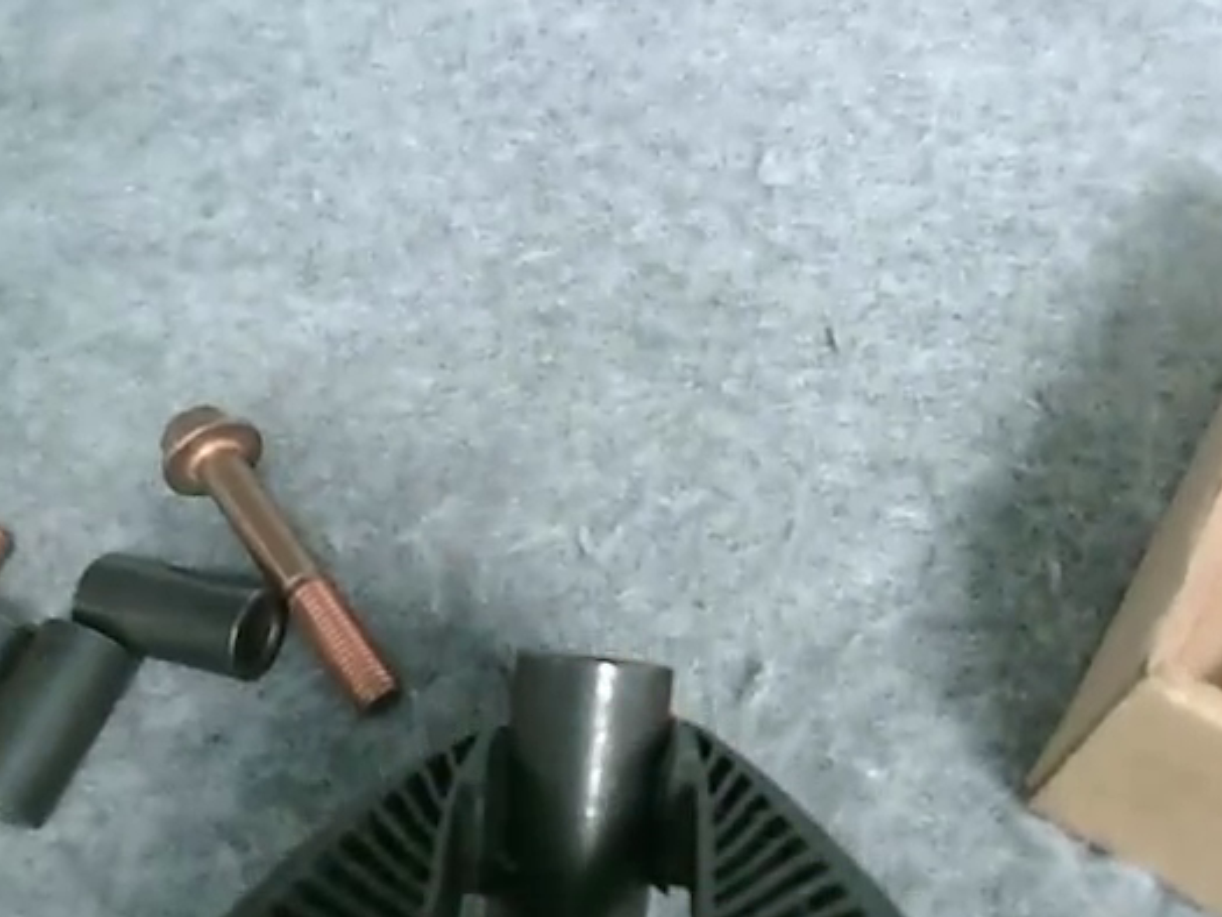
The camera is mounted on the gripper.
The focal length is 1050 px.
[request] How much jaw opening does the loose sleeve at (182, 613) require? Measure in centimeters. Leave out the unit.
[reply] 1.7
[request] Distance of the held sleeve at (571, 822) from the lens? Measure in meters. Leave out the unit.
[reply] 0.119
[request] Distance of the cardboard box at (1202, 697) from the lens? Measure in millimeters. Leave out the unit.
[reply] 133
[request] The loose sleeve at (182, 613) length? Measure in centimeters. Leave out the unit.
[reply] 3.6
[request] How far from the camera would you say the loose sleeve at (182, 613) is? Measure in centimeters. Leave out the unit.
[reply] 18.8
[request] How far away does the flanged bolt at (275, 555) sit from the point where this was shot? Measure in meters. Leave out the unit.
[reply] 0.199
